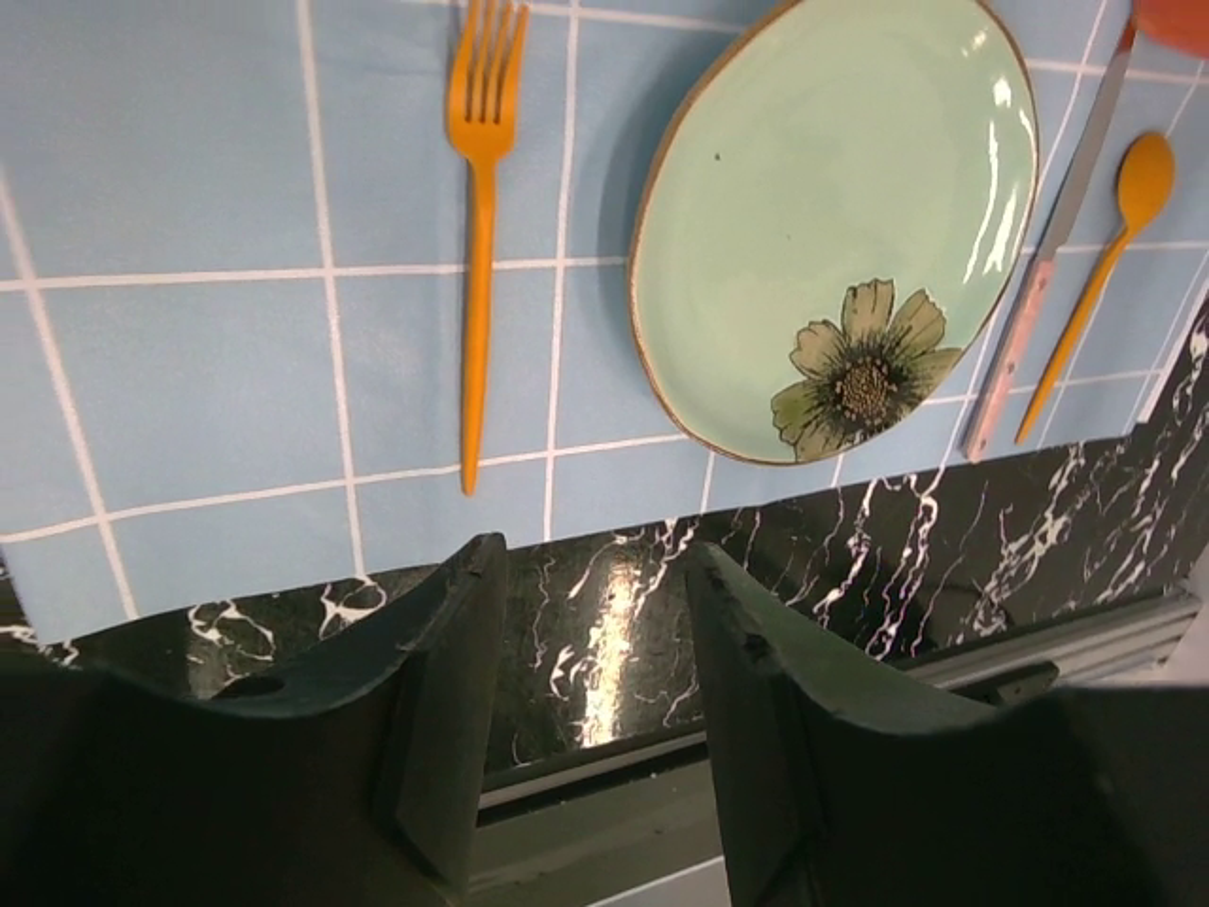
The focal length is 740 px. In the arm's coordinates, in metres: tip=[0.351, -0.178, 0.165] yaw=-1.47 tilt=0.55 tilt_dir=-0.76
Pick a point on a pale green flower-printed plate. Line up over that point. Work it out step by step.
Pale green flower-printed plate: at (837, 206)
Spot straight below the gripper: (428, 327)
Gap right in the picture ~ 0.170 m
Gap up in the picture ~ 0.034 m
Picture right, in the arm's axes = (cos(yaw), sin(yaw)) = (cos(-1.47), sin(-1.47)) = (0.101, -0.995)
Picture up, in the arm's axes = (-sin(yaw), cos(yaw)) = (0.995, 0.101)
Move = gap right * picture right + gap up * picture up = 0.170 * (0.101, -0.995) + 0.034 * (0.995, 0.101) = (0.051, -0.166) m
Target = tip + move = (0.351, -0.178) + (0.051, -0.166) = (0.402, -0.344) m
Length of the move = sqrt(0.051**2 + (-0.166)**2) = 0.174 m
Lined up already (within 0.02 m)? 0.174 >= 0.02, so no
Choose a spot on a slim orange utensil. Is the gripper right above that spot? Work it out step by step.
Slim orange utensil: at (484, 76)
Spot straight below the gripper: (428, 327)
Gap right in the picture ~ 0.025 m
Gap up in the picture ~ 0.082 m
Picture right, in the arm's axes = (cos(yaw), sin(yaw)) = (cos(-1.47), sin(-1.47)) = (0.101, -0.995)
Picture up, in the arm's axes = (-sin(yaw), cos(yaw)) = (0.995, 0.101)
Move = gap right * picture right + gap up * picture up = 0.025 * (0.101, -0.995) + 0.082 * (0.995, 0.101) = (0.084, -0.017) m
Target = tip + move = (0.351, -0.178) + (0.084, -0.017) = (0.435, -0.195) m
Length of the move = sqrt(0.084**2 + (-0.017)**2) = 0.086 m
Lined up (within 0.02 m)? 0.086 >= 0.02, so no
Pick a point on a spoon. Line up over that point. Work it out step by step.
Spoon: at (1147, 171)
Spot straight below the gripper: (428, 327)
Gap right in the picture ~ 0.369 m
Gap up in the picture ~ 0.040 m
Picture right, in the arm's axes = (cos(yaw), sin(yaw)) = (cos(-1.47), sin(-1.47)) = (0.101, -0.995)
Picture up, in the arm's axes = (-sin(yaw), cos(yaw)) = (0.995, 0.101)
Move = gap right * picture right + gap up * picture up = 0.369 * (0.101, -0.995) + 0.040 * (0.995, 0.101) = (0.077, -0.363) m
Target = tip + move = (0.351, -0.178) + (0.077, -0.363) = (0.428, -0.541) m
Length of the move = sqrt(0.077**2 + (-0.363)**2) = 0.371 m
Lined up already (within 0.02 m)? 0.371 >= 0.02, so no
